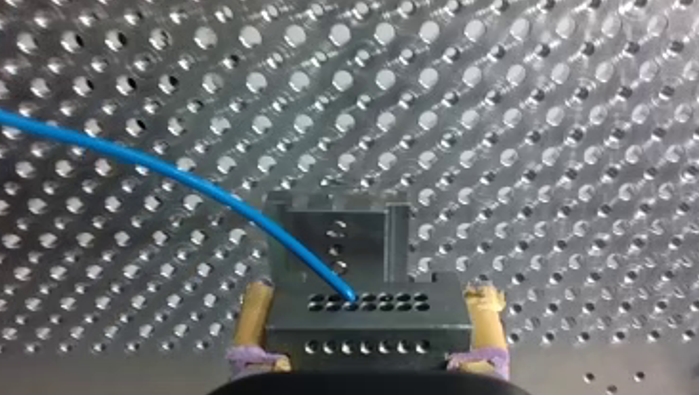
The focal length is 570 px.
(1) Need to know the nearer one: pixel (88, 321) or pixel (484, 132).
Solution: Pixel (484, 132)
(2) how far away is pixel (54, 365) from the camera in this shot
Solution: 34.1 cm
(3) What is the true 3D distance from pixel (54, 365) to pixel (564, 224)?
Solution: 30.2 cm
